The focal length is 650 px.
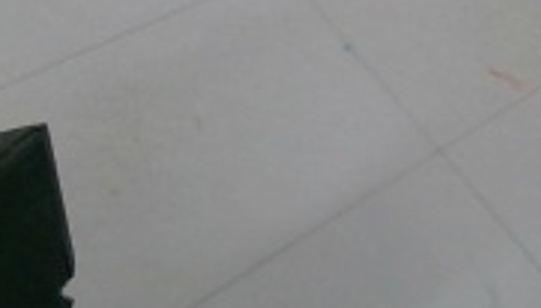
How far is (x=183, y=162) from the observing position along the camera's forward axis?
0.667ft

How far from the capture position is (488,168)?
0.682 feet

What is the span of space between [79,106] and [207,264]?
0.217 feet

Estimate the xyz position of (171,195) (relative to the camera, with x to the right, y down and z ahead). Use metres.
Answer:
(-0.029, 0.013, 0.198)

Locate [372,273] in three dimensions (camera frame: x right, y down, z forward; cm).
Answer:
(3.0, 3.5, 18.8)

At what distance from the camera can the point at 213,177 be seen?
20.1 cm

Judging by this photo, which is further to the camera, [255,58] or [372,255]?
[255,58]

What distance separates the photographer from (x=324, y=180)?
20.2 cm

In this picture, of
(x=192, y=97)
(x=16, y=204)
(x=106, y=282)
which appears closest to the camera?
(x=16, y=204)

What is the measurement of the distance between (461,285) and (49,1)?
0.16 meters

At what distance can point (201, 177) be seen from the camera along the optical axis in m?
0.20

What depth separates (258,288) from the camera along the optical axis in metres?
0.18

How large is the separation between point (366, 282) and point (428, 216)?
0.100 ft

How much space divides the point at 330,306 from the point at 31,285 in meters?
0.11

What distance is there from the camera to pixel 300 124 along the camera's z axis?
21.2cm

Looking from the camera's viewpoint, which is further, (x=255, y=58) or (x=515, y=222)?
(x=255, y=58)

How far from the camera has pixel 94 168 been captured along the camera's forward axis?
7.90 inches

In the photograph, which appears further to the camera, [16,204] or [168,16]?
[168,16]

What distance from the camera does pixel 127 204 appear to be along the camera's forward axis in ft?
0.64

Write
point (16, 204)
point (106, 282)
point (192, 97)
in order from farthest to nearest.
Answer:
1. point (192, 97)
2. point (106, 282)
3. point (16, 204)

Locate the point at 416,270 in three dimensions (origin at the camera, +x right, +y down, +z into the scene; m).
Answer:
(0.044, 0.035, 0.189)

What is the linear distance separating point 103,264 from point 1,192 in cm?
11.3

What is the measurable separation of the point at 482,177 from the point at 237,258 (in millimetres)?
84
